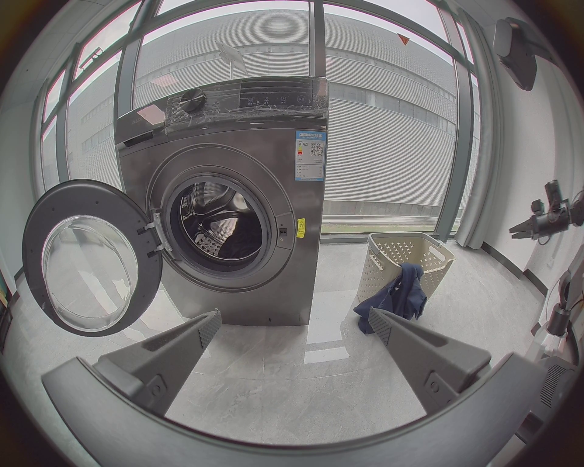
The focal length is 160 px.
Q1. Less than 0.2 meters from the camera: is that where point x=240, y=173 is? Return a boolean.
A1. False

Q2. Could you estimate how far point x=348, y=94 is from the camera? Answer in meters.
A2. 0.834 meters

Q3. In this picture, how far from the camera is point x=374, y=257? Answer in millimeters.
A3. 580 millimeters

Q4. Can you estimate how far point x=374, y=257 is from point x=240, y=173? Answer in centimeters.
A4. 55.9 centimeters

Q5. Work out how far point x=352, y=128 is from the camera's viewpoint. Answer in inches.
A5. 37.4 inches

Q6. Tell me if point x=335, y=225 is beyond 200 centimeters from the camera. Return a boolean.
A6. False

